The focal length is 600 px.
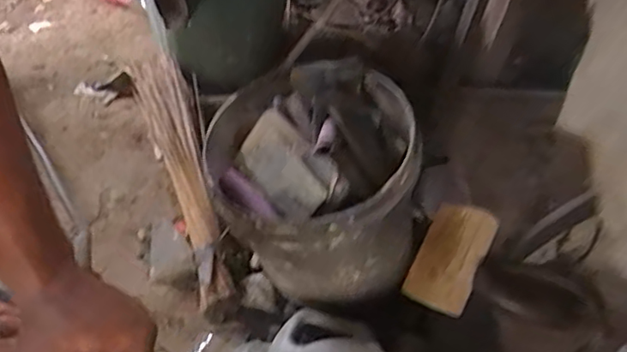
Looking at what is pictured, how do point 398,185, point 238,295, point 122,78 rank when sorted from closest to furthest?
point 398,185 < point 238,295 < point 122,78

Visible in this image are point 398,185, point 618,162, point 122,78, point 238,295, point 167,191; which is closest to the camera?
point 618,162

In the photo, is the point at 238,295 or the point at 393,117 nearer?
the point at 393,117

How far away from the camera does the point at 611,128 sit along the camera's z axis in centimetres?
36.3

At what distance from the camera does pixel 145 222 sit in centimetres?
92.0

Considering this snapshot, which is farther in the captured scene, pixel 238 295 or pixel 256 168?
pixel 238 295

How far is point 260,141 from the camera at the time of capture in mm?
741

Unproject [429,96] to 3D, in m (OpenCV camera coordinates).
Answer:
(0.226, -0.156, 1.158)

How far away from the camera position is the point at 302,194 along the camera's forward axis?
684 mm

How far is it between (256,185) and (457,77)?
0.54 meters

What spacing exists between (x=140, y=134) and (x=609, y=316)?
0.79 meters

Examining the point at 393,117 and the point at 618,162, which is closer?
the point at 618,162

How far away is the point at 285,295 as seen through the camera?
0.87 metres

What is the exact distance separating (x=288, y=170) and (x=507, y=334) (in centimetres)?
34.2

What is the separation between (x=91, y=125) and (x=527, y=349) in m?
0.80

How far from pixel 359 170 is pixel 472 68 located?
1.451 ft

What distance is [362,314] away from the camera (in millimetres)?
824

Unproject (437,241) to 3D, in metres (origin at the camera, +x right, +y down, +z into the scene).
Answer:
(0.176, 0.093, 0.840)

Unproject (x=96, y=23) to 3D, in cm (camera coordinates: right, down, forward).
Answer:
(-46.1, -32.5, 127.2)

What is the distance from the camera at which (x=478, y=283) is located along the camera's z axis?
769mm

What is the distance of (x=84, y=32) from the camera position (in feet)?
4.09

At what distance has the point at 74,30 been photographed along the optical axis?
1244 mm

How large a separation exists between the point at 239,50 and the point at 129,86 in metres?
0.28
